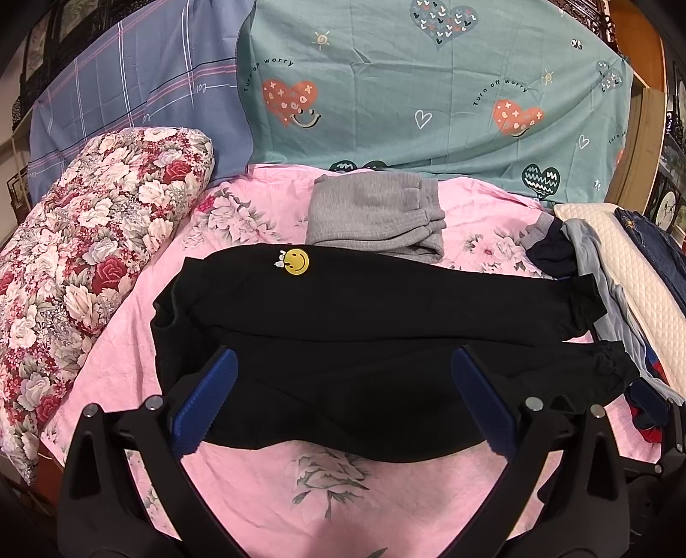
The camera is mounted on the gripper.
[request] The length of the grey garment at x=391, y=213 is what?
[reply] It comes to about 24.1 cm.
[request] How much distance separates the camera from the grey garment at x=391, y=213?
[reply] It's 43.7 cm away.
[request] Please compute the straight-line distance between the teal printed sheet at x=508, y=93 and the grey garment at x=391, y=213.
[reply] It's about 50.0 cm.
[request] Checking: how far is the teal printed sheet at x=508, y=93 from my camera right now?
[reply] It's 45.7 cm away.
